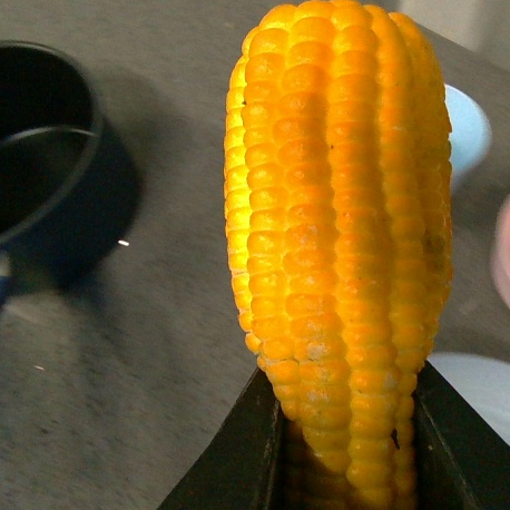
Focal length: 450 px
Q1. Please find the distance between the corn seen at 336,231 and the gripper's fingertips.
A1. Approx. 3.7 centimetres

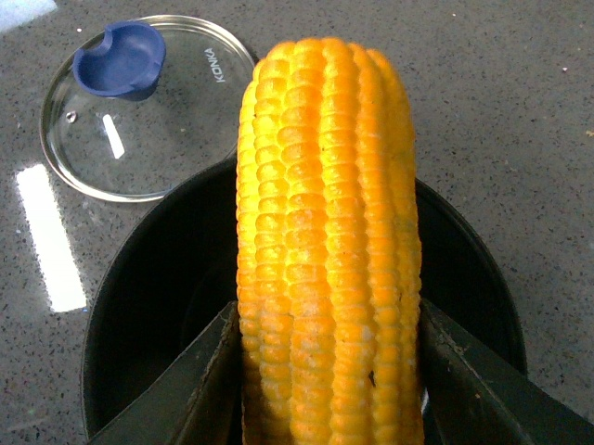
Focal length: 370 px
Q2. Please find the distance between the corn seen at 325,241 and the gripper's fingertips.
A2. Approx. 2.6 centimetres

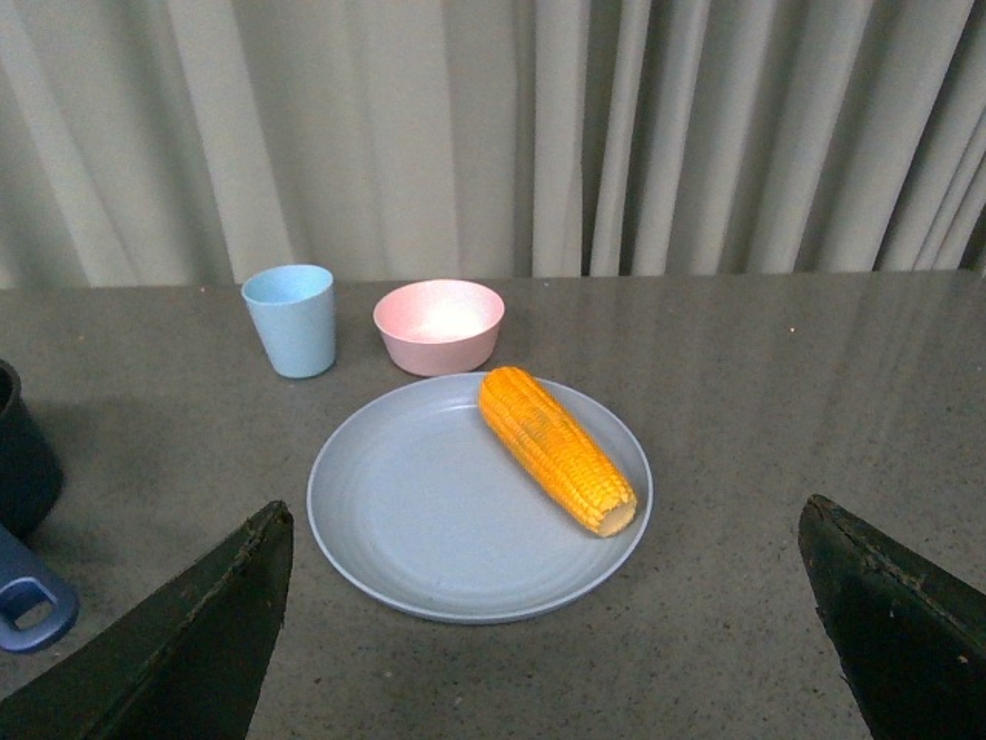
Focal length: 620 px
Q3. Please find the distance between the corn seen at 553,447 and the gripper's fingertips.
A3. Approx. 30.8 centimetres

